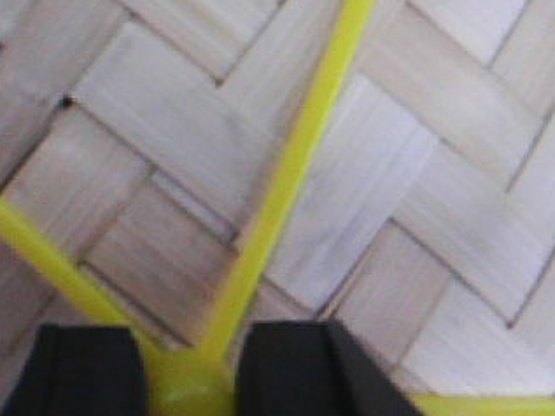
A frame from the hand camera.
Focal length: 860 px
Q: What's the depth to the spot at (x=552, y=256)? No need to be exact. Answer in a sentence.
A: The spot at (x=552, y=256) sits about 150 mm away.
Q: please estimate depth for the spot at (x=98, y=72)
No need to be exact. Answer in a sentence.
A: Its depth is about 130 mm.
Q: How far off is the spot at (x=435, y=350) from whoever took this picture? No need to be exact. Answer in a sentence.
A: I'd say 143 mm.
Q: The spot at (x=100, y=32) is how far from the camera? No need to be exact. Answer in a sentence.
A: It's 130 mm away.
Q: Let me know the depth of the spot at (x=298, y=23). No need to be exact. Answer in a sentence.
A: It's 136 mm away.
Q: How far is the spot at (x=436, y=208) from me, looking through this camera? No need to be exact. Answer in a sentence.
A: I'd estimate 142 mm.
